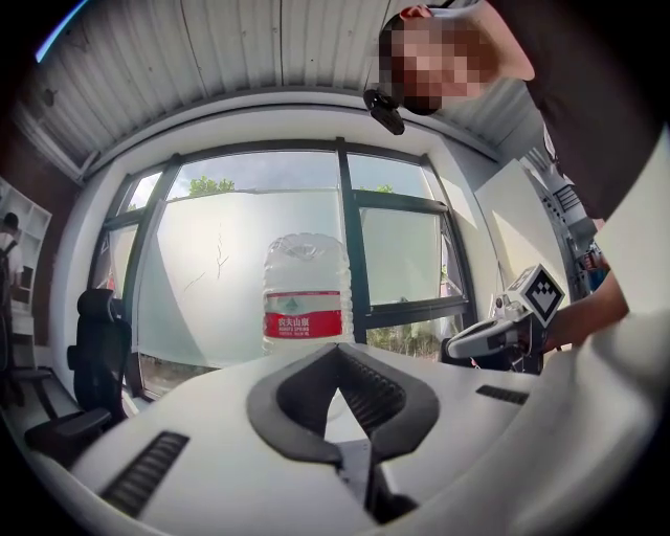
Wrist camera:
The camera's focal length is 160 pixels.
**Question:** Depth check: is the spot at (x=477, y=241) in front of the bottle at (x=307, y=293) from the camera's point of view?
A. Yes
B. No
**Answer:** B

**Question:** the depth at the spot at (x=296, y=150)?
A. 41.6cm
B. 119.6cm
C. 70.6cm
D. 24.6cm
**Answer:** B

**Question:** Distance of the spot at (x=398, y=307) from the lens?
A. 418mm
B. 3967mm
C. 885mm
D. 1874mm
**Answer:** C

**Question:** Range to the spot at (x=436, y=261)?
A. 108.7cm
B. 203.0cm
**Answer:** A

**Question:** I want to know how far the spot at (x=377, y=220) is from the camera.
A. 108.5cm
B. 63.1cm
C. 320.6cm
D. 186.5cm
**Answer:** A

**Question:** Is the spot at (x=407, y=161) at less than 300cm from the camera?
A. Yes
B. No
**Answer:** A

